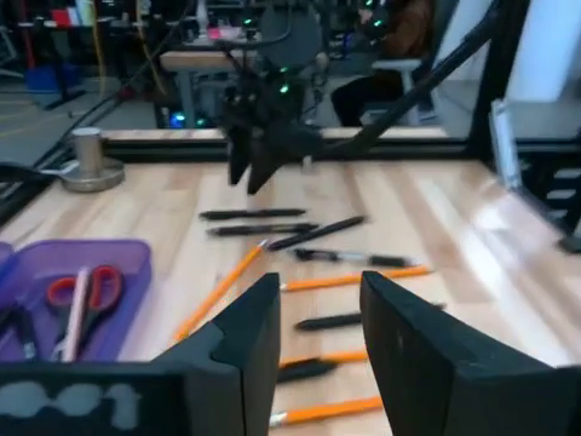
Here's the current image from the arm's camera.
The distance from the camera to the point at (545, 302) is 39.2 cm.
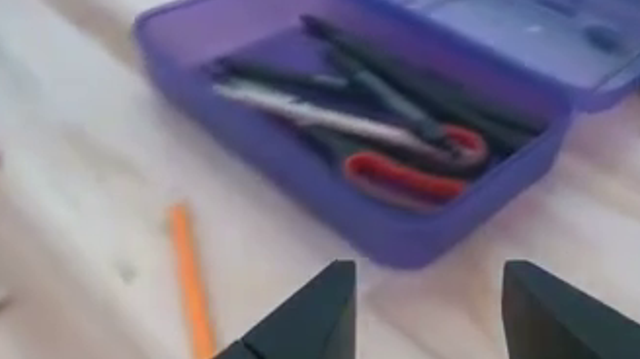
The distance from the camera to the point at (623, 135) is 34.5 cm.
